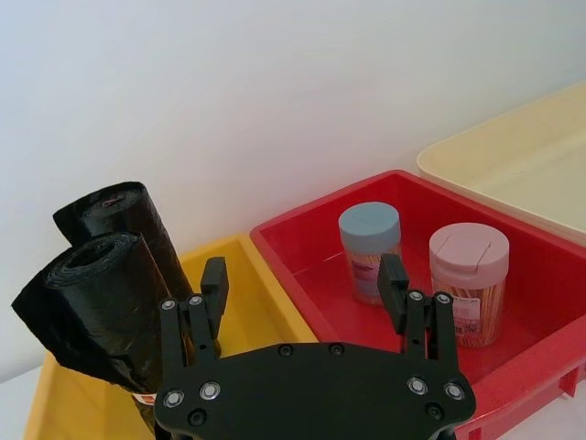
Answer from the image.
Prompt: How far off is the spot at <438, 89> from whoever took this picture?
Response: 439 mm

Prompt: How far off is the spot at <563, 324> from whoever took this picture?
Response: 248 mm

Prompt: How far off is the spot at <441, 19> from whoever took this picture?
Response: 394 mm

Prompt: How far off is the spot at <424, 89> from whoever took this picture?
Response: 430 mm

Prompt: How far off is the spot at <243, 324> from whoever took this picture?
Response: 346 mm

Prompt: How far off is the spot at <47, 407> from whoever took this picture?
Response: 234 mm

